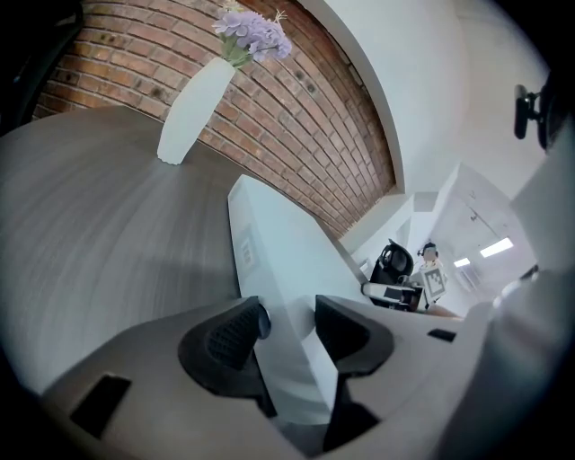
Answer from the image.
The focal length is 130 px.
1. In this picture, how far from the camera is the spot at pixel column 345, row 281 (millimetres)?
195mm
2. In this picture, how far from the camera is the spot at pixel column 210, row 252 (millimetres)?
154mm
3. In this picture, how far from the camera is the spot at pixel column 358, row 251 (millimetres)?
1153mm
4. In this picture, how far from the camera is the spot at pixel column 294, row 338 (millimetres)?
92mm
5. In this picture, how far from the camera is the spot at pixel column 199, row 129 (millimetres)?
201mm
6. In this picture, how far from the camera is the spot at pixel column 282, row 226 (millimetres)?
181mm
